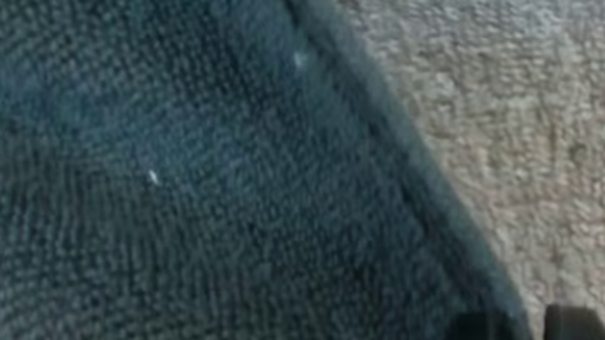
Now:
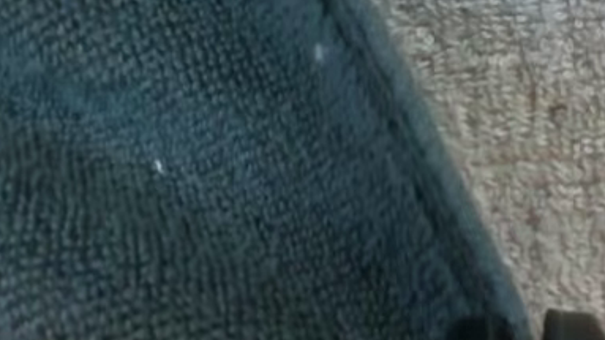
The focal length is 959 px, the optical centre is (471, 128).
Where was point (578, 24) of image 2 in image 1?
[595, 66]
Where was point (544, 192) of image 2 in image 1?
[566, 230]
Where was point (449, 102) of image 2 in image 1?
[470, 144]
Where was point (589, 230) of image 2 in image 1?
out of view
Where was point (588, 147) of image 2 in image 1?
out of view
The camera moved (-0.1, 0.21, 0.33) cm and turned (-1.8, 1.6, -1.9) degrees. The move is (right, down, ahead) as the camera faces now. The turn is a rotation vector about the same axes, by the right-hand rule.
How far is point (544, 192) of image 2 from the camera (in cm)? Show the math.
Same point in image 1: (566, 230)
Lens distortion: small
With the camera's turn undone = (566, 230) rotated by (1.8, -1.6, 1.9) degrees = (536, 202)
Shift in y = 202 - 192 = 10 px
Pixels from centre = 202 - 128 = 74 px
Depth = (focal length × move down - pixels from centre × move ahead) / shift = (959 × 0.21 - 74 × 0.33) / 10 = (201.39 - 24.42) / 10 = 176.97 / 10 = 17.7 cm
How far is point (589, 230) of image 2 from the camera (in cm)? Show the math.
Same point in image 1: out of view, so can't triangulate
Estimated depth ≈ 16.9 cm
